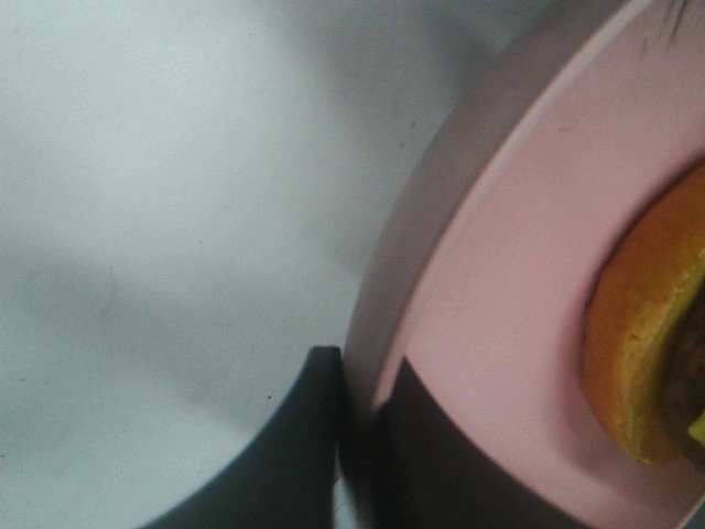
Does pixel x=369, y=215 sit beyond the 15 inches mark from the camera? -> No.
How far does pixel x=263, y=301 lie from the point of view of this shot? -> Roughly 9.5 inches.
At what distance from the camera does pixel x=347, y=478 appear? -> Roughly 3.8 inches.
